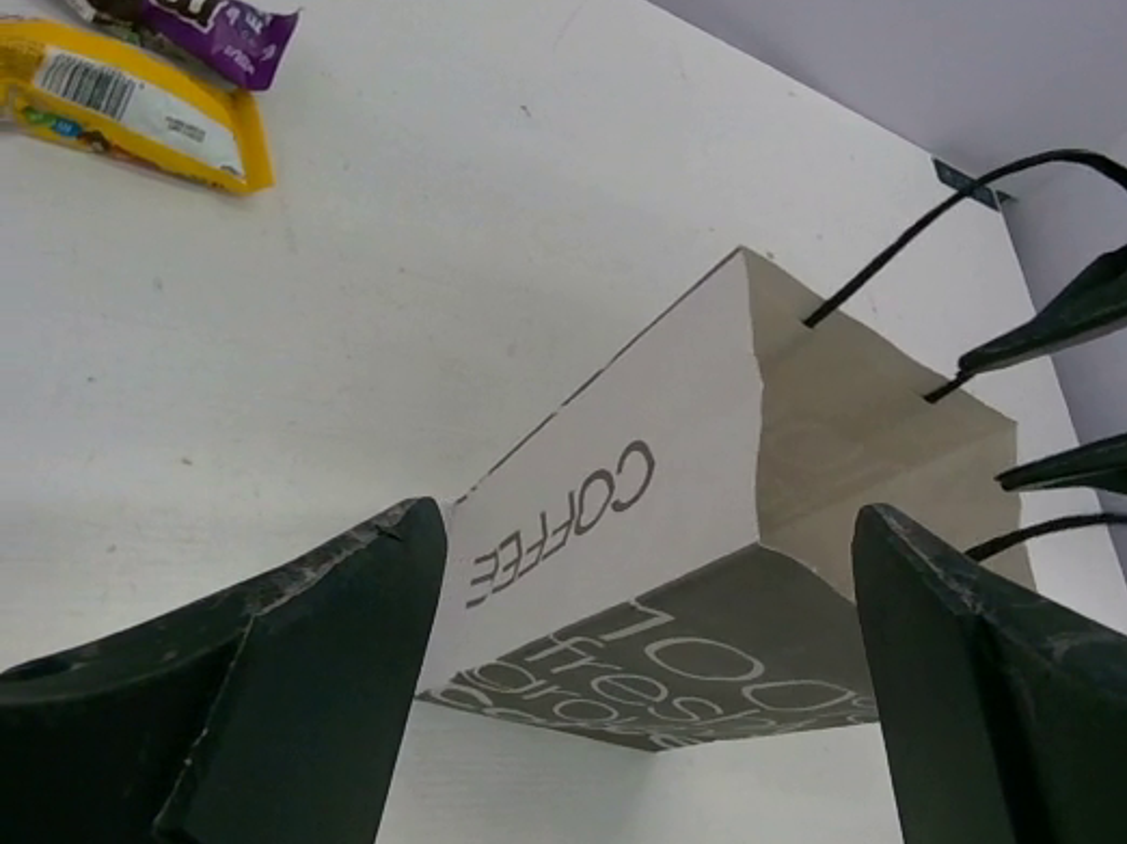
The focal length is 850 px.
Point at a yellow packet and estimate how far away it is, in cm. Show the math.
Location: (83, 91)
Edge pixels: (121, 158), (150, 54)
Apparent size = √((150 − 121)² + (158 − 54)²) = 108 px
Actual size ≈ 4.6 cm
Depth = focal length × actual size / apparent size = 850 × 4.6 / 108 = 36.2 cm
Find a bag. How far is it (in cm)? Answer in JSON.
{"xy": [650, 588], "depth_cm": 23.5}
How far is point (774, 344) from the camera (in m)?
0.263
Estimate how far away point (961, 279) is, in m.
0.812
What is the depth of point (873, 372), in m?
0.281
